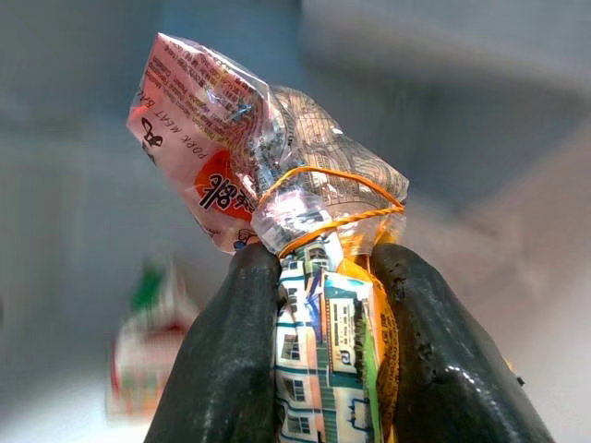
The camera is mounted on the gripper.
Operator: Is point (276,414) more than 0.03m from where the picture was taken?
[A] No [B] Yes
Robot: B
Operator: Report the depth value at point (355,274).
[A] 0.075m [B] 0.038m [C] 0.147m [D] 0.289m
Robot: A
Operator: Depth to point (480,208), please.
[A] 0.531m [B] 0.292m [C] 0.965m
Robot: B
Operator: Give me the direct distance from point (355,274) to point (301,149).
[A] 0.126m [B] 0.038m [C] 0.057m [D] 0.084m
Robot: B
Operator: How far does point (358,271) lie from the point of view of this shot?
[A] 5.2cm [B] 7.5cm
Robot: B
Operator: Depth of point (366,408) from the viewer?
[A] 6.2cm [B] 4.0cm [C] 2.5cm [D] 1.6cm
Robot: A
